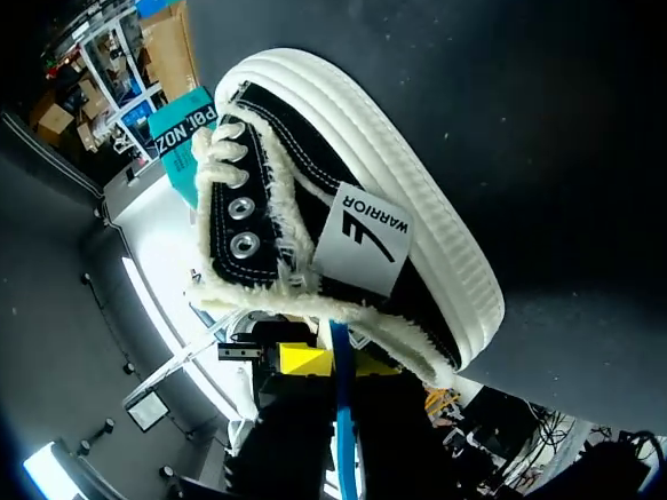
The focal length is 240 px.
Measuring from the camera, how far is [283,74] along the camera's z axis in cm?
10.2

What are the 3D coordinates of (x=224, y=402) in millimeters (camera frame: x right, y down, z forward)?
(-1373, 1882, 2340)

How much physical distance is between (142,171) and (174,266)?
140.9 centimetres

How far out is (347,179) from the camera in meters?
0.104

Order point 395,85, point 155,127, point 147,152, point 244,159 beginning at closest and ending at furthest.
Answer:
point 395,85
point 244,159
point 155,127
point 147,152

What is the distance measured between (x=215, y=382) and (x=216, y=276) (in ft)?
10.194

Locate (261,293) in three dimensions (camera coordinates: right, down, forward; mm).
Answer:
(-28, 17, 90)

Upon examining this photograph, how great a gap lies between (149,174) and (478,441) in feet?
13.306

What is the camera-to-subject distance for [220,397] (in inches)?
91.78

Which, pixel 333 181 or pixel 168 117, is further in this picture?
pixel 168 117

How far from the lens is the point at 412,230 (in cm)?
10.1

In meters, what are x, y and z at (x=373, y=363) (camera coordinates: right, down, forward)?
(0.017, 0.048, 0.094)

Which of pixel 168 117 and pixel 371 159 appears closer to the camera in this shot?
pixel 371 159

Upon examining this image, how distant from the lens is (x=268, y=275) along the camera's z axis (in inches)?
3.67

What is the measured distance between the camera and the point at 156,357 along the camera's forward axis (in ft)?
7.340

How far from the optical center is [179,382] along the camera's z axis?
7.198 ft

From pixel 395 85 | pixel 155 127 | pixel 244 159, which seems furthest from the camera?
pixel 155 127

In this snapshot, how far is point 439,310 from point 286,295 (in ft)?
0.229

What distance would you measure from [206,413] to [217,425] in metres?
0.210

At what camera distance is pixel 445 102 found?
7.4 cm

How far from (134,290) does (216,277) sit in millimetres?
3334

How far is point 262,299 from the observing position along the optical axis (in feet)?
0.295

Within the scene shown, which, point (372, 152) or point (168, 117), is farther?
point (168, 117)
